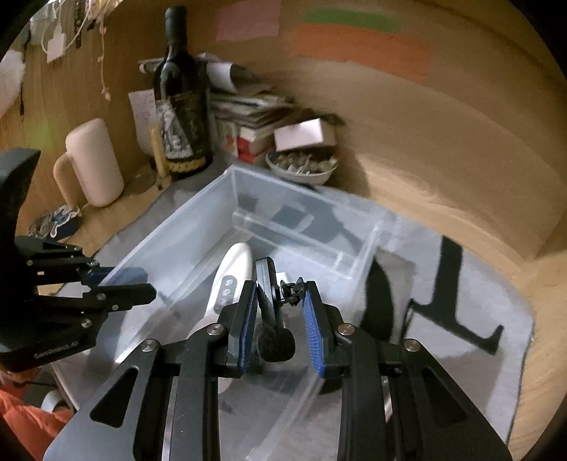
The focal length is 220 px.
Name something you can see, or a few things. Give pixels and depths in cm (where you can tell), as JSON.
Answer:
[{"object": "cream mug", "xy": [91, 162]}, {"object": "bin", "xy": [197, 227], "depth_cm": 20.8}, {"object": "small black clip-on microphone", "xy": [271, 312], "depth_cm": 11.4}]

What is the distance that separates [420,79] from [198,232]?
0.340 m

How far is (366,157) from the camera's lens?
1.030 feet

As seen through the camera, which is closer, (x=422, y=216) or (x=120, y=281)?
(x=120, y=281)

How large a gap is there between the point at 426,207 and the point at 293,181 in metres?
0.220

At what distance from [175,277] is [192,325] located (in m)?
0.054

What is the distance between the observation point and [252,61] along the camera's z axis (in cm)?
30.4

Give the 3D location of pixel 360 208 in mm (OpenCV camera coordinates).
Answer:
(116, -38, 293)

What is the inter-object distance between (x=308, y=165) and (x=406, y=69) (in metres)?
0.206

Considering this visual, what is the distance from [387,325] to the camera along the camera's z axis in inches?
7.31

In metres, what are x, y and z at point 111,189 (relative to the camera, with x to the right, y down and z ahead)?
(-0.293, -0.082, 0.298)

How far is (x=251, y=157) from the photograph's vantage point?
31.1 centimetres

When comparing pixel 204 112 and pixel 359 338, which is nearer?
pixel 359 338

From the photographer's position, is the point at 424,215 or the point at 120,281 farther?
the point at 424,215

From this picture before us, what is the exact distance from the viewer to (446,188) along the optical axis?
256 mm

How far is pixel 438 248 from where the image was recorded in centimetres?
24.9

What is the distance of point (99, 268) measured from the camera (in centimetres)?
12.7

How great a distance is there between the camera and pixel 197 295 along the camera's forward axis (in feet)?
0.661
